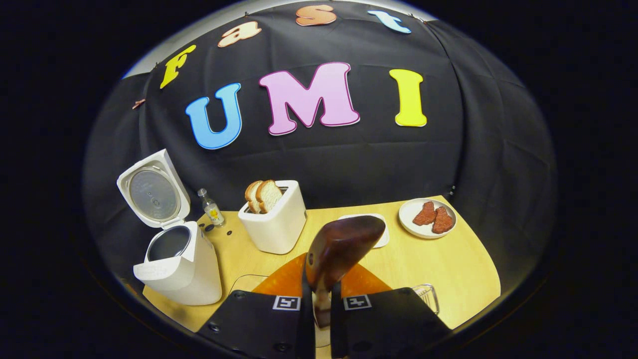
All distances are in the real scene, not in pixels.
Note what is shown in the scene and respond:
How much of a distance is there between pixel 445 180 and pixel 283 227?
2.690ft

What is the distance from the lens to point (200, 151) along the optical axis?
23.16 inches

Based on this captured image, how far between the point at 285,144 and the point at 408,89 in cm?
57.8

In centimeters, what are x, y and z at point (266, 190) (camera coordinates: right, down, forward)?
(-14.1, 1.8, 39.8)

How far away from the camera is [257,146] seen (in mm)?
591

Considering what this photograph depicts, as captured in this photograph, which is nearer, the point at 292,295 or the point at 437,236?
the point at 292,295

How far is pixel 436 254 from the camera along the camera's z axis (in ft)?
0.967

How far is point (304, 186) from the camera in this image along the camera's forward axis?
670mm

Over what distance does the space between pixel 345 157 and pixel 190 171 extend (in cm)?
79.3

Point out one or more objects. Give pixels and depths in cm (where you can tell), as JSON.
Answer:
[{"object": "open cooker", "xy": [174, 264]}, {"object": "white toaster", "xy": [276, 219], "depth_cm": 36.2}, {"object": "small bottle", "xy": [212, 207], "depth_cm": 52.1}, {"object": "holder", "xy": [427, 296]}, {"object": "white dish", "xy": [381, 234]}, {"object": "spoon", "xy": [344, 244], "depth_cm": 6.2}]

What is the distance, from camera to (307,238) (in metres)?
0.472

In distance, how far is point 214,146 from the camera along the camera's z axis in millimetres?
577

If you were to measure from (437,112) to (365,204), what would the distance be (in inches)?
24.10

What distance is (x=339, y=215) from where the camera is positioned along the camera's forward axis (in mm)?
555

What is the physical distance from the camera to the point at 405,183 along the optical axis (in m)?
0.658

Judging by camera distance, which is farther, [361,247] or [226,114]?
[226,114]

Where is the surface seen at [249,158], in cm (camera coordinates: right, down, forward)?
(-29.4, -12.3, 61.1)

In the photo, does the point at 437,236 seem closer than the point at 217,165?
Yes
